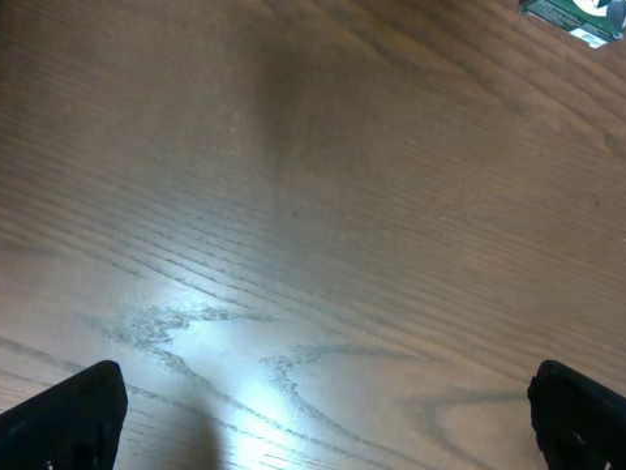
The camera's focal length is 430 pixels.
Say whether the green box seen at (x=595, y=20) is less than 13 centimetres from the pincer tips.

No.

